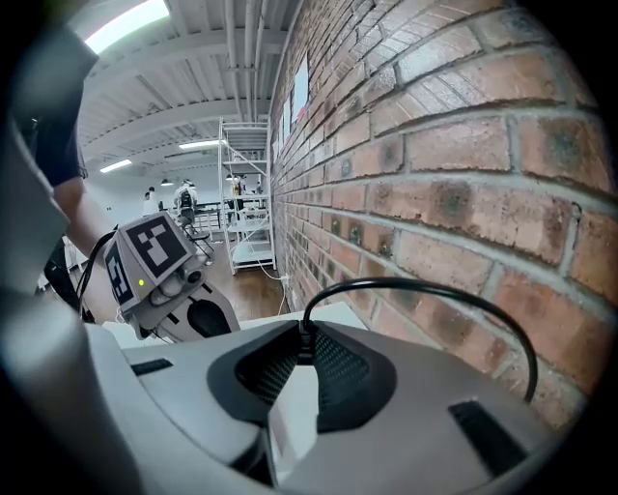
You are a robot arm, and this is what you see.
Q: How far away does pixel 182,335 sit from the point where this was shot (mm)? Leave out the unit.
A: 105
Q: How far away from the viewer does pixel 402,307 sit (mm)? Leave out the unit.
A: 170
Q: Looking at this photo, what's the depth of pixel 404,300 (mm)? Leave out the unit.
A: 168
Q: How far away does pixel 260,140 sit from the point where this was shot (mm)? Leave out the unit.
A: 1804
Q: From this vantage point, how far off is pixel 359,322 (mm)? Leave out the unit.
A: 254
